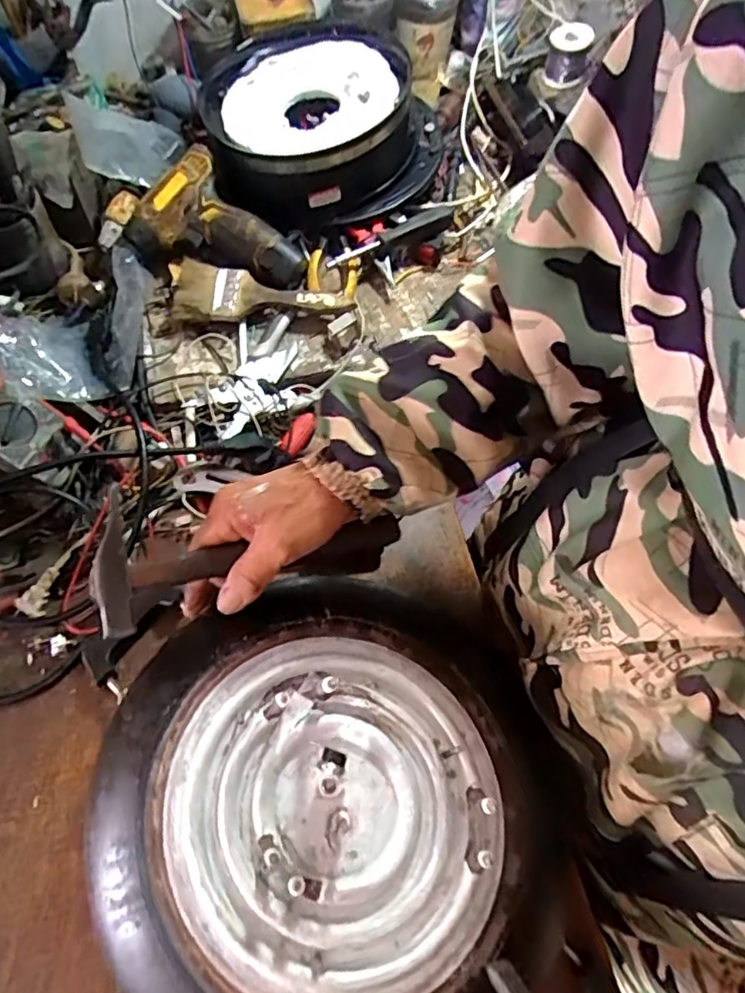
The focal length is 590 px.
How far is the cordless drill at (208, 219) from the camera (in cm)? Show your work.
Endpoints: (177, 159), (296, 288)
Actual span ~ 20.5 cm
Span in pixels = sqrt((296 - 177)**2 + (288 - 159)**2) = 176 px
Depth = focal length * actual span / span in pixels = 590 * 20.5 / 176 = 68.7 cm
